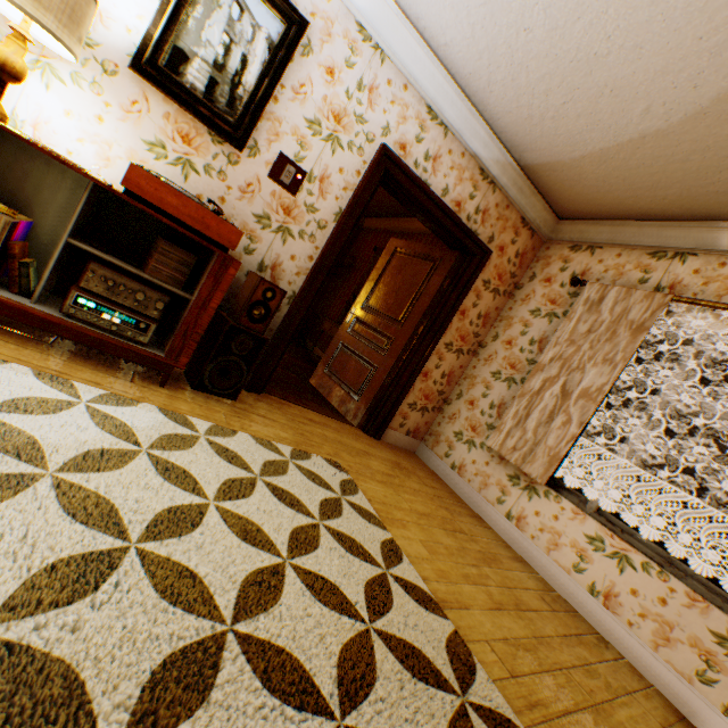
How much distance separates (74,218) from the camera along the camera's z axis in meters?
1.95

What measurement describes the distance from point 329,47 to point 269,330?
2.20 m

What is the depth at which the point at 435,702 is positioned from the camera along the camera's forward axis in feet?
4.07

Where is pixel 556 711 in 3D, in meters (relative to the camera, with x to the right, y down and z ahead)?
(0.84, 1.52, 1.59)

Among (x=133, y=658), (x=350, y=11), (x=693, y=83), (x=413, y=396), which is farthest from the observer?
(x=413, y=396)

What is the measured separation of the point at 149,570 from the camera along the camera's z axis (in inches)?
44.4

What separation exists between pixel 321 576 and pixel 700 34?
10.7 ft

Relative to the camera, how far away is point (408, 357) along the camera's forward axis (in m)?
4.06

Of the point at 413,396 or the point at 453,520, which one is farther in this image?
the point at 413,396

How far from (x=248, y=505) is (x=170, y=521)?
0.39 m

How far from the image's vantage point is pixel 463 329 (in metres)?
4.23

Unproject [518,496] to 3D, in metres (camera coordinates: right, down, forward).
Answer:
(1.44, 1.24, 3.40)

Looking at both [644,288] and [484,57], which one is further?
[644,288]

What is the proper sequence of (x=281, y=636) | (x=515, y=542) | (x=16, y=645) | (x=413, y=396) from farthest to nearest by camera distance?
(x=413, y=396), (x=515, y=542), (x=281, y=636), (x=16, y=645)

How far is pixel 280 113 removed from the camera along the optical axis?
270 centimetres

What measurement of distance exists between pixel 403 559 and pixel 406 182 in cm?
301

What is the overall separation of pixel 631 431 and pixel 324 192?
3218mm

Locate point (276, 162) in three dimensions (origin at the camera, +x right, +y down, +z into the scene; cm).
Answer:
(-67, -155, 279)

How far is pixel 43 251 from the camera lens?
2.19 meters

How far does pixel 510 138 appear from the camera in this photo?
11.0ft

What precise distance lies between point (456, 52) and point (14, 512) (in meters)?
3.75

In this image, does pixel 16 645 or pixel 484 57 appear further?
pixel 484 57

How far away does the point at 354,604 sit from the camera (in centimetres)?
151
